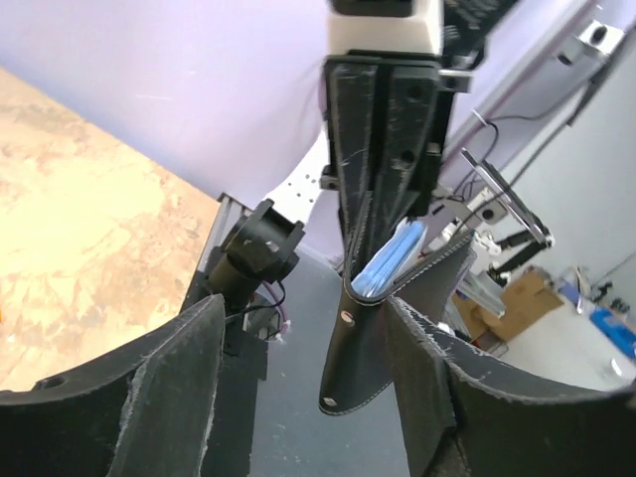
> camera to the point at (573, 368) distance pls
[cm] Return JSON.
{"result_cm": 232.9}
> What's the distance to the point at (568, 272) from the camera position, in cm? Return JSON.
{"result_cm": 266.2}
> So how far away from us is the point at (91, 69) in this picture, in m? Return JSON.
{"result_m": 0.638}
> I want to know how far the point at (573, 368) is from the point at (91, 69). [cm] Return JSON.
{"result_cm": 275.7}
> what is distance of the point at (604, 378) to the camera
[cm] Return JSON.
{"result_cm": 218.0}
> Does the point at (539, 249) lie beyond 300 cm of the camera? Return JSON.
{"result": false}
